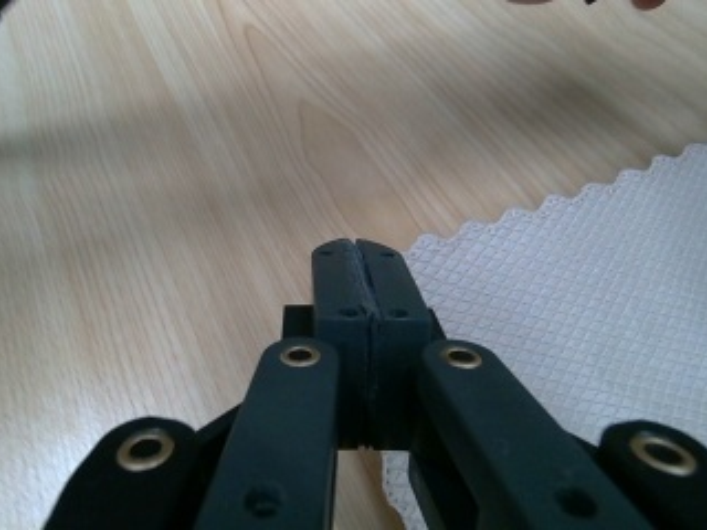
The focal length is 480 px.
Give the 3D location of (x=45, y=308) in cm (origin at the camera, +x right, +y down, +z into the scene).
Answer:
(-9.1, 1.3, 13.4)

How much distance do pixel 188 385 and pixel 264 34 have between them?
16.6cm

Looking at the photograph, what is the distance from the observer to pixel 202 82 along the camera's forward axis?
7.68 inches

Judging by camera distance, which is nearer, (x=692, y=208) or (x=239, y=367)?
(x=239, y=367)

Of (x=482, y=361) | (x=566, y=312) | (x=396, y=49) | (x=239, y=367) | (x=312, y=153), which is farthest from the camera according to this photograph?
(x=396, y=49)

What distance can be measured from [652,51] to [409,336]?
243 mm

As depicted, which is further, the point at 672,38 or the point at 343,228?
the point at 672,38

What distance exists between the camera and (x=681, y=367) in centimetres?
15.2

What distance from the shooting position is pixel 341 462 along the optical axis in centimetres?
11.6

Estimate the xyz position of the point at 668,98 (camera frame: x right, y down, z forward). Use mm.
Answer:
(140, -75, 226)

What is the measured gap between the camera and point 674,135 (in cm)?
21.2

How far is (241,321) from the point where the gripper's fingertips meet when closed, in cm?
4.4

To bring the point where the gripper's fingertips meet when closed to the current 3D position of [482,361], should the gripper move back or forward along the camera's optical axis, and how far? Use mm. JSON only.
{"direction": "back", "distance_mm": 39}

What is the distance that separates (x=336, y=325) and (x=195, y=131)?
0.13m

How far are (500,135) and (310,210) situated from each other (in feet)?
0.29

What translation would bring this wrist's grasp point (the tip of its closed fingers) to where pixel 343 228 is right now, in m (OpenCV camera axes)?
(-0.003, -0.019, 0.051)

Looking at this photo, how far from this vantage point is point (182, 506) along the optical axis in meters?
0.05

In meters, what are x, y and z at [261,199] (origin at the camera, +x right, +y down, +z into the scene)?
(-0.032, -0.023, 0.166)

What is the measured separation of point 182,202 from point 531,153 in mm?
135

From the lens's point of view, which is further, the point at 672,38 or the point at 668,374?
the point at 672,38

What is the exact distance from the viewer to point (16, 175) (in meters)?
0.16

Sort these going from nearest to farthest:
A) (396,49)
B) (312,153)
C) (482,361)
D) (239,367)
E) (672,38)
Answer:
(482,361), (239,367), (312,153), (396,49), (672,38)

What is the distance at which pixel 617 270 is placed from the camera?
169mm

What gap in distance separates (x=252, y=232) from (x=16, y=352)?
0.253ft

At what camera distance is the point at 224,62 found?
0.20 meters

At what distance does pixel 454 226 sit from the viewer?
17.0 cm

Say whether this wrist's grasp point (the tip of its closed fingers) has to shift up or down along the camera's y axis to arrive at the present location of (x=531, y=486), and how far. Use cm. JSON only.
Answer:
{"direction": "down", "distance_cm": 1.7}
